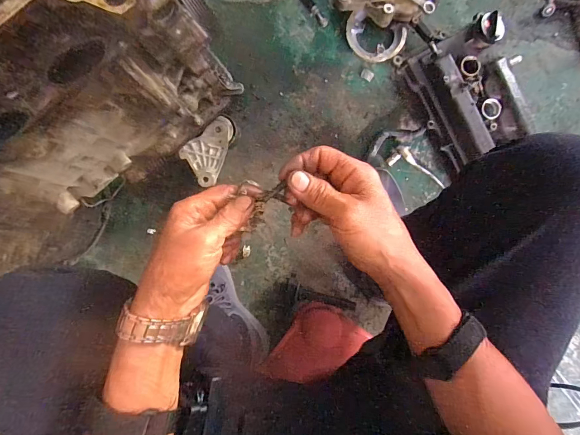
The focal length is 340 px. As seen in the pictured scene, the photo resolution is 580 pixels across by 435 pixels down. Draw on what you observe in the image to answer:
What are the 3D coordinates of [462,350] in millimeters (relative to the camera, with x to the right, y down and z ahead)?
(138, 106, 271)

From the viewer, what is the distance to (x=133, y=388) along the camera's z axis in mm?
269

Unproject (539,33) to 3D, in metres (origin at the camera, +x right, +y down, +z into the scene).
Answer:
(0.503, -0.371, 0.637)

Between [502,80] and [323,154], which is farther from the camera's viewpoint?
[502,80]

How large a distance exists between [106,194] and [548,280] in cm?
68.0

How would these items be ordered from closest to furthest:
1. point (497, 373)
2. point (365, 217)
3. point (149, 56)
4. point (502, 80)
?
point (365, 217), point (497, 373), point (149, 56), point (502, 80)

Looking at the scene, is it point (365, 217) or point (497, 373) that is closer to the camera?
point (365, 217)

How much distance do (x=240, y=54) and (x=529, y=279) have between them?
0.621 m

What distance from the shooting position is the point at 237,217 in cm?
29.0

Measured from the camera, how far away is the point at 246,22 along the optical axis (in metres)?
0.670

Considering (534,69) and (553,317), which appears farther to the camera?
(534,69)

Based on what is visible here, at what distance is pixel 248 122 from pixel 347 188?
0.460 meters

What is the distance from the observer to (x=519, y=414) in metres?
0.275

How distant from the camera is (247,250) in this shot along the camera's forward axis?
2.272 feet

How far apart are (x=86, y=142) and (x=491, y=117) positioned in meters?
0.638

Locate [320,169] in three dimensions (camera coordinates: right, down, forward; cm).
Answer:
(2.6, -4.0, 28.2)

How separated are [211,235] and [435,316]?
7.57 inches

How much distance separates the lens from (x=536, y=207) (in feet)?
1.035

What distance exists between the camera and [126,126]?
1.492ft

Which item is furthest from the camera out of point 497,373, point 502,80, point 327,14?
point 327,14

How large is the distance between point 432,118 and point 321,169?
446mm

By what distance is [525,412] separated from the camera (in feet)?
0.912

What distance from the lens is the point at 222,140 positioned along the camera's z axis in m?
0.647
